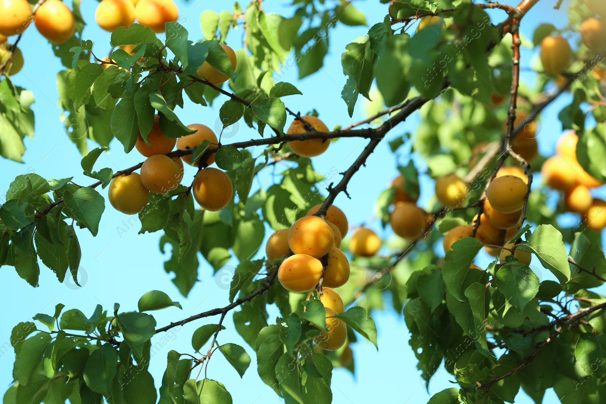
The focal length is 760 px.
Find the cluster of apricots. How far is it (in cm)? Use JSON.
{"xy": [170, 173], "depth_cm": 69.5}
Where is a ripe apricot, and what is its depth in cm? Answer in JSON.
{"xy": [311, 237], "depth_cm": 69.5}
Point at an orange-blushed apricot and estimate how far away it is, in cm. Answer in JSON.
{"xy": [299, 272], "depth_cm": 67.1}
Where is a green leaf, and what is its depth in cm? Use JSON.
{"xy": [460, 265], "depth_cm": 69.3}
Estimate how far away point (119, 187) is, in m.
0.700
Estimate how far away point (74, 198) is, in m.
0.638
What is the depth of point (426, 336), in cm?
79.9
